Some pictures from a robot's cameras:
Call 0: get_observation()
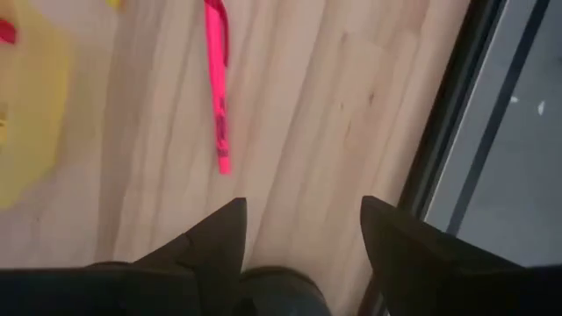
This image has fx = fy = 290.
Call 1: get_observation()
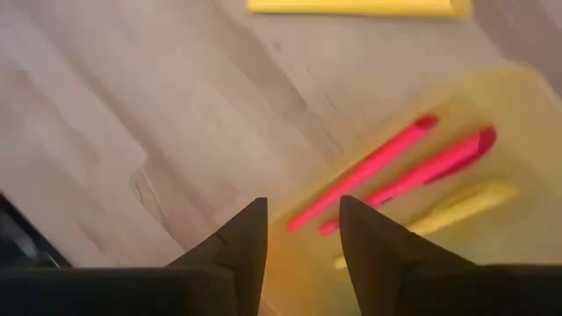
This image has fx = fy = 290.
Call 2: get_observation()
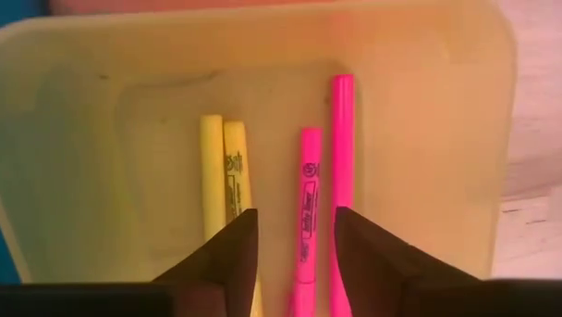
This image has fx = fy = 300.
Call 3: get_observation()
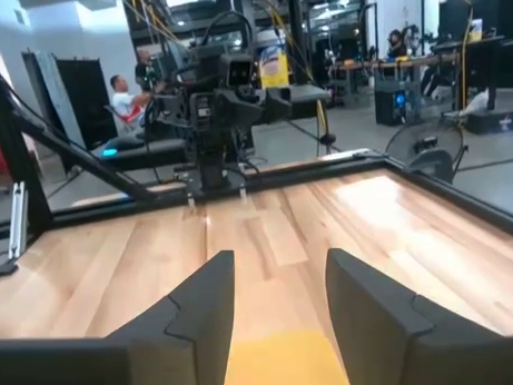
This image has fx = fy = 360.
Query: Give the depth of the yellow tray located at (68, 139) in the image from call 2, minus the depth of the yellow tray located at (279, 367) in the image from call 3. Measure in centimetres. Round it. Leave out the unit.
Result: -13
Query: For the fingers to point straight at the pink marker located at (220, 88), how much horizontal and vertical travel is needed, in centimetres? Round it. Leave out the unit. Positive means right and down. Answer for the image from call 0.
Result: (-6, -3)
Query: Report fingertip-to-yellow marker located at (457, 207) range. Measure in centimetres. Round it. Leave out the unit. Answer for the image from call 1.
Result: 14
